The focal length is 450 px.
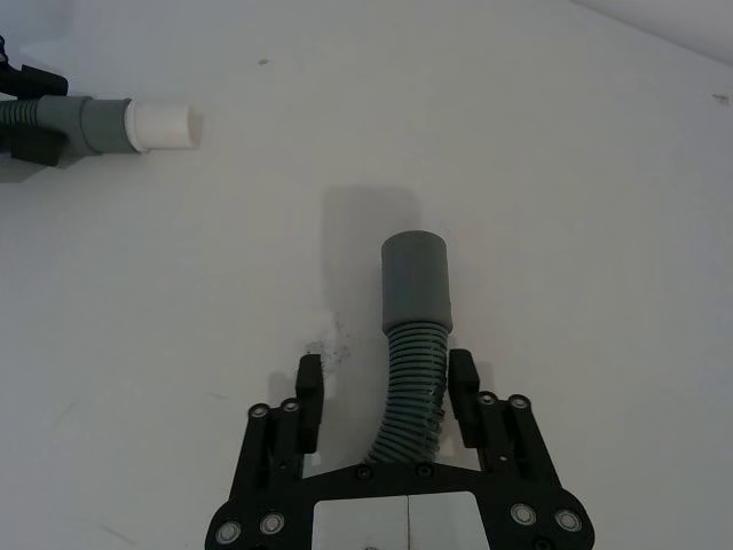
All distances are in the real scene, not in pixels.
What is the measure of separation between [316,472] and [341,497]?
0.240 feet

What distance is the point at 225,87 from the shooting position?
0.239m

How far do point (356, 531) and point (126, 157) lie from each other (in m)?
0.203

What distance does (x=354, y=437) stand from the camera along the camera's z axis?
17.9cm

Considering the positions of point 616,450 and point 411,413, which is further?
point 616,450

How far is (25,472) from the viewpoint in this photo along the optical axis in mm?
173

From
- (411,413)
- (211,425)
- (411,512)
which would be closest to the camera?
(411,512)

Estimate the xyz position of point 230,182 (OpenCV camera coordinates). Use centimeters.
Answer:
(-6.6, -4.4, 21.6)

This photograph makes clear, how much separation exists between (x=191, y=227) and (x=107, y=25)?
0.146 m

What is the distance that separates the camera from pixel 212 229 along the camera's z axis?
20.7cm

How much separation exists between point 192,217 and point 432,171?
117mm

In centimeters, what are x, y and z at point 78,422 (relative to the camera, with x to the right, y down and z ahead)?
(-11.6, 5.9, 17.8)

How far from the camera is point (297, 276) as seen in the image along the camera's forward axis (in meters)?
0.200

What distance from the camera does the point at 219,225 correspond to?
0.207 m

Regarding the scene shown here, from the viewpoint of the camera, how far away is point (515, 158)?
230mm

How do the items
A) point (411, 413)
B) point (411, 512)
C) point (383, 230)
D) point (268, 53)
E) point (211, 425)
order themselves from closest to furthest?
point (411, 512), point (411, 413), point (211, 425), point (383, 230), point (268, 53)

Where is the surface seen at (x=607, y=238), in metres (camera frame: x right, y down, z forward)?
(0.115, -0.017, 0.215)

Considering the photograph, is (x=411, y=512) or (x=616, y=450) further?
(x=616, y=450)

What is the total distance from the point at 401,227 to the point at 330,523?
13.8 centimetres

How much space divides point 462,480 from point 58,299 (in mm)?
183

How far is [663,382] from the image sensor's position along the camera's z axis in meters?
0.191

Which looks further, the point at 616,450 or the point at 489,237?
the point at 489,237

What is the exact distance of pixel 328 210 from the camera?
213 millimetres
